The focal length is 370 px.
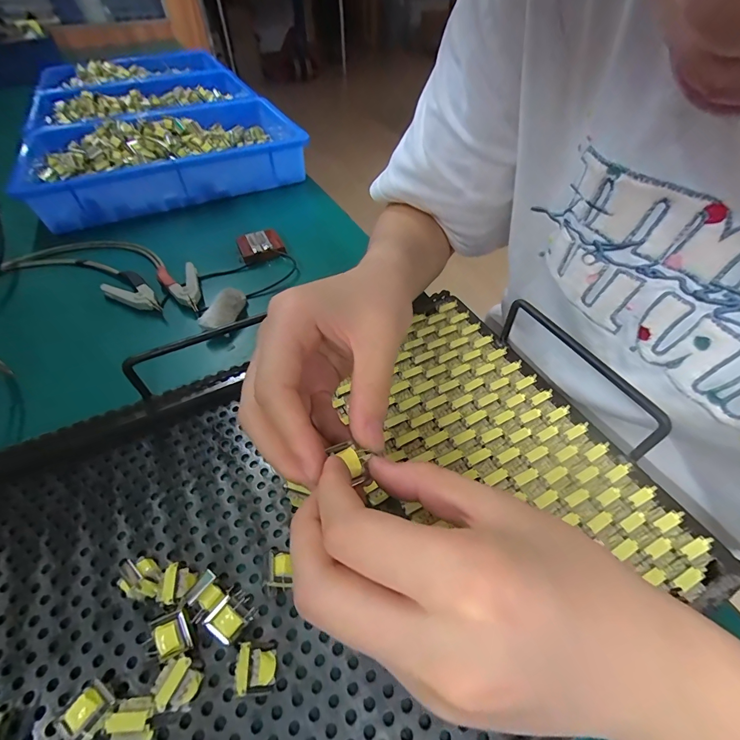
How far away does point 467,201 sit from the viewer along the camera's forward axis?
0.976ft

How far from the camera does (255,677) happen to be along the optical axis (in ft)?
0.571

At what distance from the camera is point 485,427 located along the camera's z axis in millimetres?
261

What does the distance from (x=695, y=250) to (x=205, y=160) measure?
0.532 meters

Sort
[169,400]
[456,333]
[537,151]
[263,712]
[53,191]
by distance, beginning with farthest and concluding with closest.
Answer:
[53,191] > [456,333] > [169,400] > [537,151] > [263,712]

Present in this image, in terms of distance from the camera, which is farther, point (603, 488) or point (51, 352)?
point (51, 352)

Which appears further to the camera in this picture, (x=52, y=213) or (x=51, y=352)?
(x=52, y=213)

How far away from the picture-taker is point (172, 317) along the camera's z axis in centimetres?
37.8

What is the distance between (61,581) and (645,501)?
0.345 m

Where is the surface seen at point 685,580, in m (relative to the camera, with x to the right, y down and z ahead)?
(0.166, 0.111, 0.197)

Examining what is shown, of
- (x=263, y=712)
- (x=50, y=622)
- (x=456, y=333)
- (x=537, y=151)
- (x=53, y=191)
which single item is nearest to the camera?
(x=263, y=712)

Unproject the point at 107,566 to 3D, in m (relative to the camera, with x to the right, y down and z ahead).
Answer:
(-0.153, 0.115, 0.219)

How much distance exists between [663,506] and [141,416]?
350mm

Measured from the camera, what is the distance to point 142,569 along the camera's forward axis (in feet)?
0.664

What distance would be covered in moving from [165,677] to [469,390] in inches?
9.39

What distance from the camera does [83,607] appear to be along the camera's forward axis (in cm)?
20.6

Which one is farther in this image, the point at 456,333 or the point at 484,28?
the point at 456,333

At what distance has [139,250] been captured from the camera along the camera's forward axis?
0.460 metres

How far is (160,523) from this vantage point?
0.236 metres

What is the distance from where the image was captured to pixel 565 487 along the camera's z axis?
0.231 metres

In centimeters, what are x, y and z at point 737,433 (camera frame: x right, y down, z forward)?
(20.4, 3.5, 20.8)

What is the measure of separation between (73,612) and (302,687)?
0.133m

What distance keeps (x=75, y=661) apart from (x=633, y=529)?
0.308 metres
